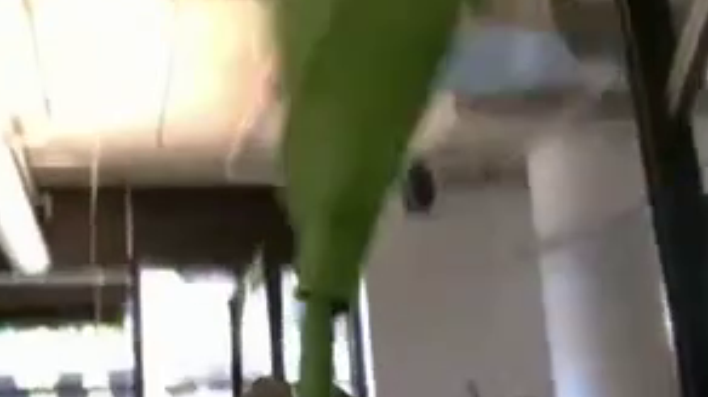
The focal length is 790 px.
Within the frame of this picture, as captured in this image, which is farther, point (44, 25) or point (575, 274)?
point (575, 274)

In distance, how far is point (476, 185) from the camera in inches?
223.01

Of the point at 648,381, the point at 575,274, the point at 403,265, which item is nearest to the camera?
the point at 648,381

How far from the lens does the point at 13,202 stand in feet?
12.78

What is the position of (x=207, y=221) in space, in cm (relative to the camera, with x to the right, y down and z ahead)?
(-96.2, 15.1, 507.1)

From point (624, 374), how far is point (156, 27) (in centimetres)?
302.2

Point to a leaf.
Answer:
(372, 56)

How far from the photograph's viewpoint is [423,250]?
5408 millimetres

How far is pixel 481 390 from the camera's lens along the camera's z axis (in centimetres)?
505.6

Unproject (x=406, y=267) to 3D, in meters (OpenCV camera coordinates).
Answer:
(0.328, 0.469, 5.340)

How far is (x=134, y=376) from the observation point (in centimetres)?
455.5

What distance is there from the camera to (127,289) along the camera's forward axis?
475.6 centimetres

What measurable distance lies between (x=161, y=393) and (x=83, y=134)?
1603 mm

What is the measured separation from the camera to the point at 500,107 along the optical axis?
481.0cm

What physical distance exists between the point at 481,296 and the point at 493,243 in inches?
15.59

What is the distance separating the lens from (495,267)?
17.777 feet

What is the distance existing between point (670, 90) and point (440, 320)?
4.46 m

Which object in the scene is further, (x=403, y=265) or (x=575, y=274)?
(x=403, y=265)
